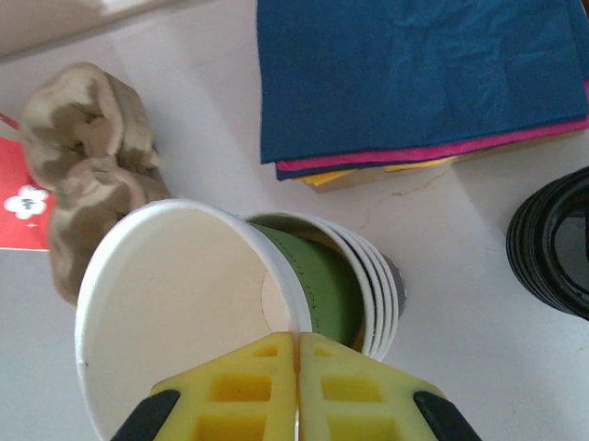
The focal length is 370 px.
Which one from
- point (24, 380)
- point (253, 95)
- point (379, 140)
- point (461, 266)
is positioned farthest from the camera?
point (24, 380)

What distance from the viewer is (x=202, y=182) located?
0.36 metres

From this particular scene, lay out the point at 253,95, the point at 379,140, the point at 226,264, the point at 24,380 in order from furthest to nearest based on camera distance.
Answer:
1. the point at 24,380
2. the point at 253,95
3. the point at 379,140
4. the point at 226,264

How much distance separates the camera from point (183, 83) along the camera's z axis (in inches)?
15.22

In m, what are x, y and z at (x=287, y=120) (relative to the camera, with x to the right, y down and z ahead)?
(-0.005, -0.071, 0.261)

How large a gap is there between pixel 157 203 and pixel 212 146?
0.869 ft

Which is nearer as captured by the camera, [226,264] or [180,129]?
[226,264]

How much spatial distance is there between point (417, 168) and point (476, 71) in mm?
86

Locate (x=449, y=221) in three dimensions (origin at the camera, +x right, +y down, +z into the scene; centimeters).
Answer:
(12.1, 0.1, 28.6)

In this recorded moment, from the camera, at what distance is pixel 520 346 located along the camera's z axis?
0.852 ft

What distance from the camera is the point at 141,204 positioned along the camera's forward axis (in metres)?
0.29

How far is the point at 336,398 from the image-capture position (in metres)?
0.07

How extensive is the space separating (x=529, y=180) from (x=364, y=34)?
16.2cm

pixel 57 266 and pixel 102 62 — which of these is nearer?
pixel 57 266

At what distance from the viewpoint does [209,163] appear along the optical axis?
0.36 metres

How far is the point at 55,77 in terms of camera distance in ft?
1.08

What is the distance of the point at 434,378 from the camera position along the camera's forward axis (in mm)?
274

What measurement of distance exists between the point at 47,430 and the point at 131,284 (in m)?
0.38

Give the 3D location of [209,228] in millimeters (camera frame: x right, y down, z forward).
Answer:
(-32, 3, 137)

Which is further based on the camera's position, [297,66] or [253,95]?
[253,95]

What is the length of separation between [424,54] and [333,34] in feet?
0.22

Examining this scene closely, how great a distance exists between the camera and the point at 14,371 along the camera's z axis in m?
0.41

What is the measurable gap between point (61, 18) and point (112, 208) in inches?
11.63
